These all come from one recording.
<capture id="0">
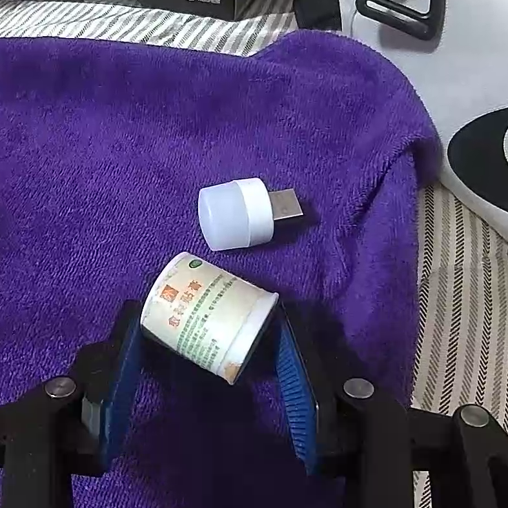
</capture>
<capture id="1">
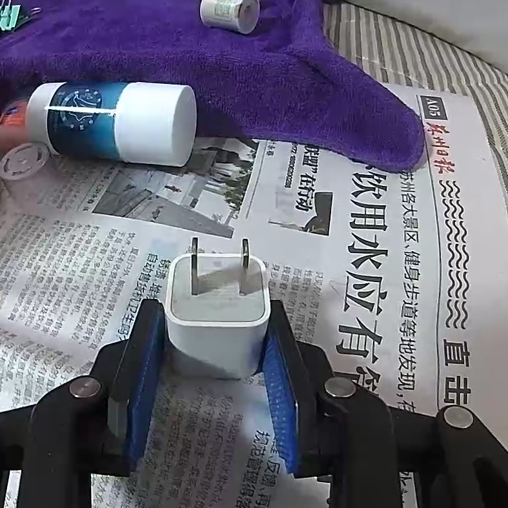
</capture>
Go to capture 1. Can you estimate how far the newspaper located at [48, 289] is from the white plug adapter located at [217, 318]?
It's about 0.072 metres.
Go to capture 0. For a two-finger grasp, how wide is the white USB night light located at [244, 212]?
The white USB night light located at [244, 212]: about 0.023 metres.
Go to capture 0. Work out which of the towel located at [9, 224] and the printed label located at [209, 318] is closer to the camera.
The closer one is the printed label.
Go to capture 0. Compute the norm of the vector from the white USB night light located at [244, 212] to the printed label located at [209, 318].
roughly 0.040 metres
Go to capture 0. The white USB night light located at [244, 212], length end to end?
Maybe 0.036 metres.
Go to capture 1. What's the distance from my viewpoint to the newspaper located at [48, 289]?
0.137 metres or so.
